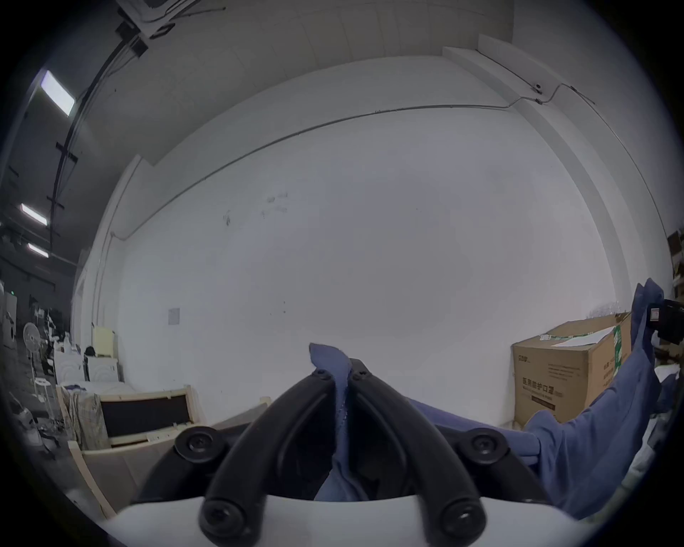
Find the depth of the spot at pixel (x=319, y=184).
Somewhere near 149.2 cm.

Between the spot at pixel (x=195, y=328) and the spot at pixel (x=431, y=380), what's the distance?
~183.2 cm

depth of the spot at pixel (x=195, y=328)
Close to 142.1 cm.

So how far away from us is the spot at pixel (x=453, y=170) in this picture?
Somewhere near 125.1 cm.

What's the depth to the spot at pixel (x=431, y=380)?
I'd say 95.8 cm.

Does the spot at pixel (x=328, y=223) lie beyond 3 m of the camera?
no

